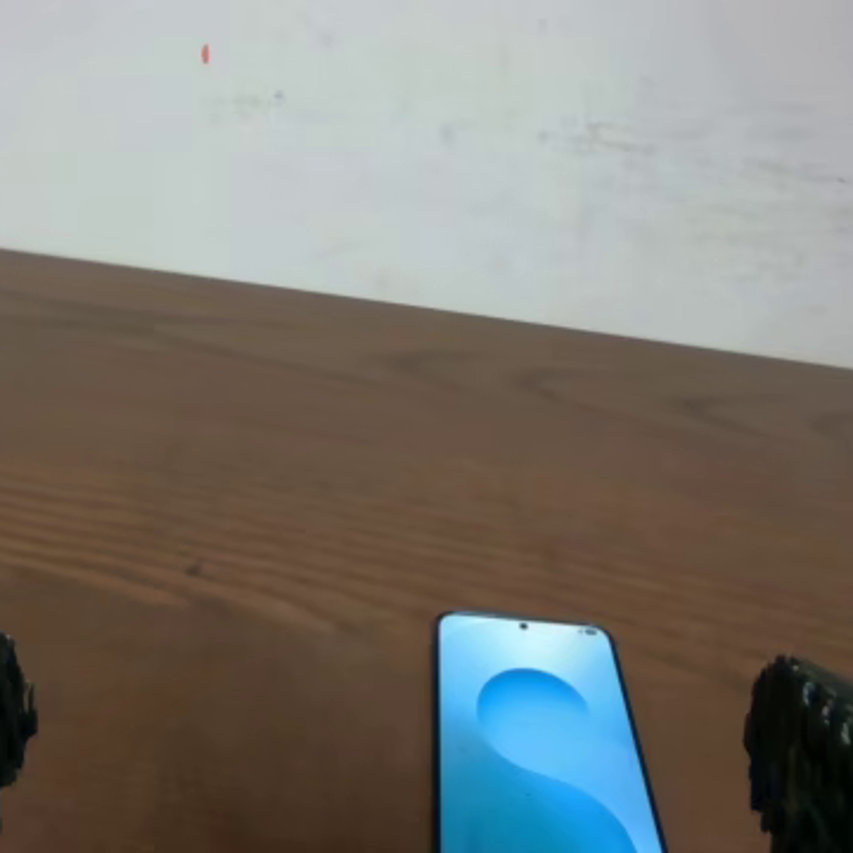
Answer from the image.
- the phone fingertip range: 0.194 m
